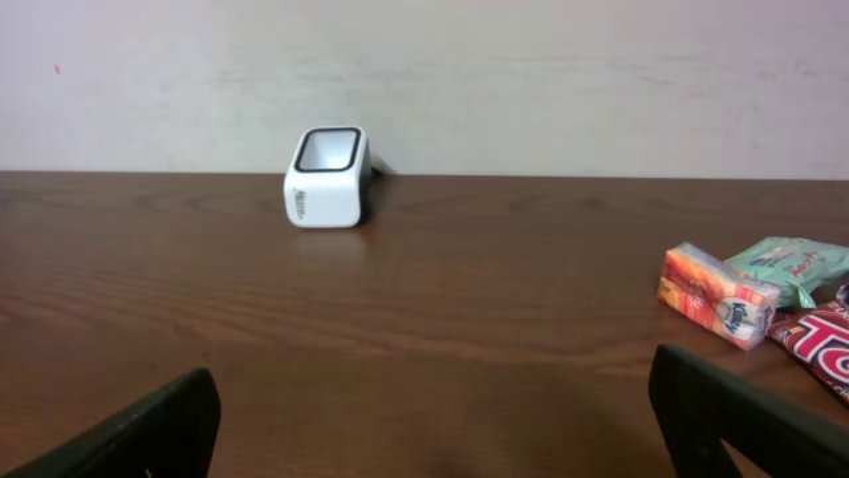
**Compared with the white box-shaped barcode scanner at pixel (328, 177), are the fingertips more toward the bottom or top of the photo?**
Bottom

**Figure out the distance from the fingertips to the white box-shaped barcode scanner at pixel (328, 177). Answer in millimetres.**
394 mm

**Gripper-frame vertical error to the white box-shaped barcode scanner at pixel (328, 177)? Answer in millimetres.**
62 mm down

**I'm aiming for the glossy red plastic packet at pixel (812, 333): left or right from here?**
Right

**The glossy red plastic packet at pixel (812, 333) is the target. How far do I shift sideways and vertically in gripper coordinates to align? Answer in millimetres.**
268 mm right, then 111 mm down

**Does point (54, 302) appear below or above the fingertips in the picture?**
Above

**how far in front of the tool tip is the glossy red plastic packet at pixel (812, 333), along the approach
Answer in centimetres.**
16.9 cm

